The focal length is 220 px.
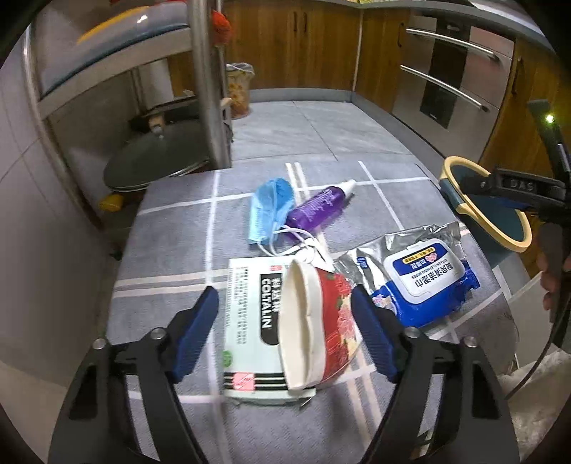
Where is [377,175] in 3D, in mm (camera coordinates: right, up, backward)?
(161, 101, -340)

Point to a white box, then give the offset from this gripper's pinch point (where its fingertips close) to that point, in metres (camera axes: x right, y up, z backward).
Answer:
(249, 321), offset (-0.026, -0.037, -0.038)

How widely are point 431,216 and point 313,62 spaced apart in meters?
1.33

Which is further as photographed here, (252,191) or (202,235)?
(252,191)

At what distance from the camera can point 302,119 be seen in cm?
105.4

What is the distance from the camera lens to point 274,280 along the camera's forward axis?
0.622ft

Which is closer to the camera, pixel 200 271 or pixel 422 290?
pixel 422 290

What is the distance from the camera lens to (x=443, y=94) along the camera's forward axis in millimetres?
564

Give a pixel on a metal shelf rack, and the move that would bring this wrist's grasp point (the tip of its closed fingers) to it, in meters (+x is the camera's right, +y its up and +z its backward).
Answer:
(207, 82), offset (-0.108, 0.253, -0.116)

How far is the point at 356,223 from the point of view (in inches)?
10.72

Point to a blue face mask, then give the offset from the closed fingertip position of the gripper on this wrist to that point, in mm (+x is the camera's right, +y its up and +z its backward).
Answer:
(269,211), offset (-14, 60, -111)

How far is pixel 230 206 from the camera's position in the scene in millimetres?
286

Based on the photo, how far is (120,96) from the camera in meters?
0.50

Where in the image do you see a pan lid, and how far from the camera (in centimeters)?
[153, 164], 36.8 centimeters

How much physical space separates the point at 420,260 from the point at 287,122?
1.03 m

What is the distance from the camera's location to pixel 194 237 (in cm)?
25.1

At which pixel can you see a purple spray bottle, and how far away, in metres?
(316, 209), 0.247 metres

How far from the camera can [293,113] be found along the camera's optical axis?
111.7cm

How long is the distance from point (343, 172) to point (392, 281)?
21.3 cm

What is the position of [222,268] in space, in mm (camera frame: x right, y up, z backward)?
(-64, -36, -226)

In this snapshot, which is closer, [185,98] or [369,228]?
[369,228]

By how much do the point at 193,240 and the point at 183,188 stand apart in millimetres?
109

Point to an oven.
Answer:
(449,79)
